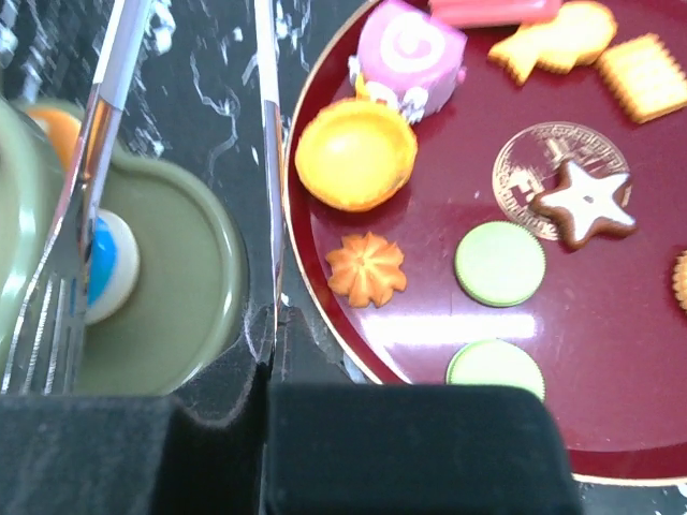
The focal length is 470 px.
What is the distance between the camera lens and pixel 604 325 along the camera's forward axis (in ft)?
0.801

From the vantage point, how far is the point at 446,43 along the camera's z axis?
25.6cm

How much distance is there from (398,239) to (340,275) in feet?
0.128

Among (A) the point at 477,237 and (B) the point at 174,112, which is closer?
(A) the point at 477,237

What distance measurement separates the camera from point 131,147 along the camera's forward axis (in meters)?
0.298

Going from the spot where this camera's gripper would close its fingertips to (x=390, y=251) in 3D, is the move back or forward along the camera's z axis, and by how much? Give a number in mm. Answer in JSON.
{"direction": "forward", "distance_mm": 107}

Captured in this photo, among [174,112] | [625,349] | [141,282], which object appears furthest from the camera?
[174,112]

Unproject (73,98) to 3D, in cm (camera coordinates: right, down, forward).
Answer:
(-19.2, -11.3, 31.4)

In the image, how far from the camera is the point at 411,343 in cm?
24.7

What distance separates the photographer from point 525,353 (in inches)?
9.52

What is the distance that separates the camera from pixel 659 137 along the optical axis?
0.269 metres

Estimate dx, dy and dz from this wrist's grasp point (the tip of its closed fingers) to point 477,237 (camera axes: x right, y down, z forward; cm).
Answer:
(9.1, -3.0, 10.5)

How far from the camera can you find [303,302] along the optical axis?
0.262 metres

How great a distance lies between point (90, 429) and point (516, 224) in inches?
9.79

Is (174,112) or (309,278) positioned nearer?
(309,278)

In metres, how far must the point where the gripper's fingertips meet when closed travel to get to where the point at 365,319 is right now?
0.110

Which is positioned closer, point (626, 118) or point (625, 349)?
point (625, 349)

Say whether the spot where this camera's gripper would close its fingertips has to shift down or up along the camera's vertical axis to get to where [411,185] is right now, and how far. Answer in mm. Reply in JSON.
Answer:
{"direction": "up", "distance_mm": 61}

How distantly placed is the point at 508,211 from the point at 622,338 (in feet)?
0.275

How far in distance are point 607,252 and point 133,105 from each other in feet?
0.996

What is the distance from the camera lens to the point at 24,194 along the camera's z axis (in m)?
0.132

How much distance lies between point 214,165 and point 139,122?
0.066 meters

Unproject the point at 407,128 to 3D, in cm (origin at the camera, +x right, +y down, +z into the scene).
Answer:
(3.3, -6.8, 24.9)

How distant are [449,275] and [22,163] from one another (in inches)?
7.92

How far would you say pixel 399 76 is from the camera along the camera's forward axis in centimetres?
25.3

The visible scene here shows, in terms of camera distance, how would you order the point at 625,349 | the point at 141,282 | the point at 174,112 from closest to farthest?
the point at 625,349
the point at 141,282
the point at 174,112

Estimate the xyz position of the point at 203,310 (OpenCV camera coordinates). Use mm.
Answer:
(-79, 30, 256)
